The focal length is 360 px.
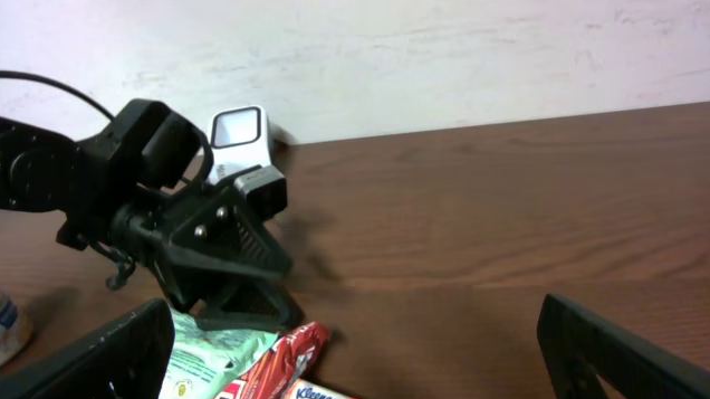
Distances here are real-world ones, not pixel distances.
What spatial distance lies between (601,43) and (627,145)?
15.9 centimetres

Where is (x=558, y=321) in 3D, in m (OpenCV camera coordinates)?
(0.049, 0.029, 0.087)

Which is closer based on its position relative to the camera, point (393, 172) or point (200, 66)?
point (393, 172)

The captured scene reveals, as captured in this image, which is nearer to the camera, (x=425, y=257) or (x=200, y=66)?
(x=425, y=257)

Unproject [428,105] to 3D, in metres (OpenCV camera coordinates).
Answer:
(0.114, -0.147, 0.567)

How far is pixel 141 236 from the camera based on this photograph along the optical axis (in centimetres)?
23.8

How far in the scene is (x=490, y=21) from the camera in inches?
19.70

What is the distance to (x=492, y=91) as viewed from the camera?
548mm

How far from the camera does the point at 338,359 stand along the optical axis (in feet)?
0.873

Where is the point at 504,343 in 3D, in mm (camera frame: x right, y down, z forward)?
(106, 102, 257)

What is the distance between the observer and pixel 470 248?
1.125 ft

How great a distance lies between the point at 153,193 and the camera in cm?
27.5

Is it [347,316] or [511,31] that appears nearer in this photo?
[347,316]

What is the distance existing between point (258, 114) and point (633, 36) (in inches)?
21.04

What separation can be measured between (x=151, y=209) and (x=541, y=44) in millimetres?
533

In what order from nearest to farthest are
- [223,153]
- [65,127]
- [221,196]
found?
[221,196] → [223,153] → [65,127]

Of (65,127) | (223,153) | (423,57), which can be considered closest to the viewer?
(223,153)

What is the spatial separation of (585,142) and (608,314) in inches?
11.49

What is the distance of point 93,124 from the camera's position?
63.3 cm

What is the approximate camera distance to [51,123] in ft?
2.098

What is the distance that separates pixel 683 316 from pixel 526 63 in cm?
39.0

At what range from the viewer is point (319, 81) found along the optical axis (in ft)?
1.840

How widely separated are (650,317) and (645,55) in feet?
1.422
